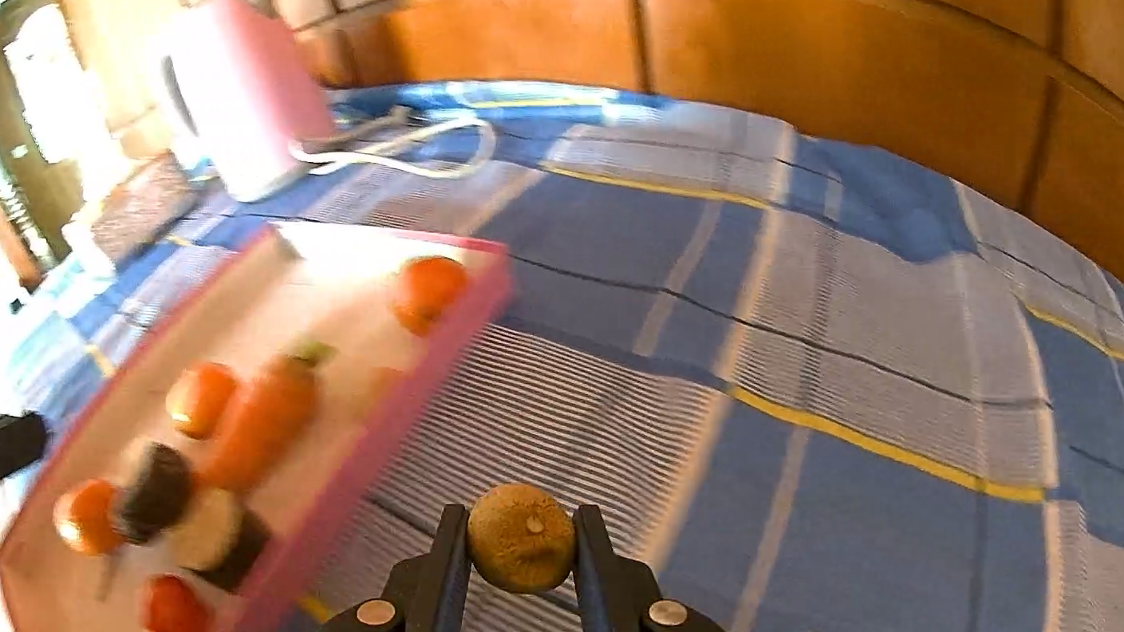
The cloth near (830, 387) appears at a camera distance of 19 centimeters.
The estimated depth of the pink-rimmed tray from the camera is 29 centimeters.
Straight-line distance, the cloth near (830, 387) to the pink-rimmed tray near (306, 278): 30 centimeters.
